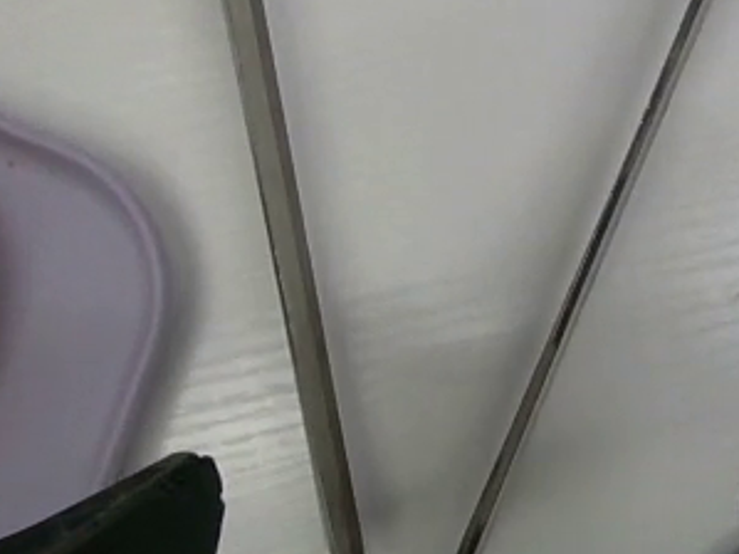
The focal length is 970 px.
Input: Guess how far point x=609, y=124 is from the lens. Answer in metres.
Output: 0.215
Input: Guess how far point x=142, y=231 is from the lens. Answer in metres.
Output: 0.229
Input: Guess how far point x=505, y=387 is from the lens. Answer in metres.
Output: 0.217
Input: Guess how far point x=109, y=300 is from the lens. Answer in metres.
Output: 0.231
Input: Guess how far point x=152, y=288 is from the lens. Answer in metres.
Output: 0.230
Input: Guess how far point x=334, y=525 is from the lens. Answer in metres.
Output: 0.224
